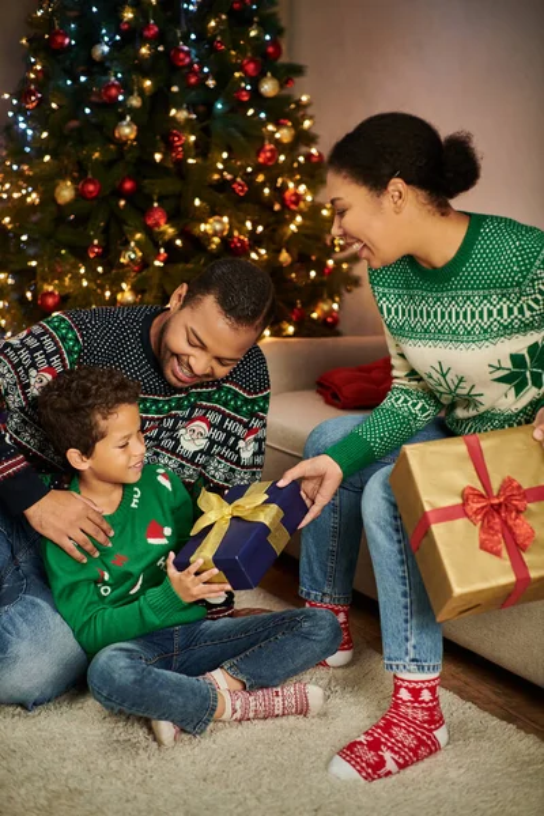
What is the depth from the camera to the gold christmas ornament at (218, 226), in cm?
387.1
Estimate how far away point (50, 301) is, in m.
3.822
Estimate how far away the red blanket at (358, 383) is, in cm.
311.3
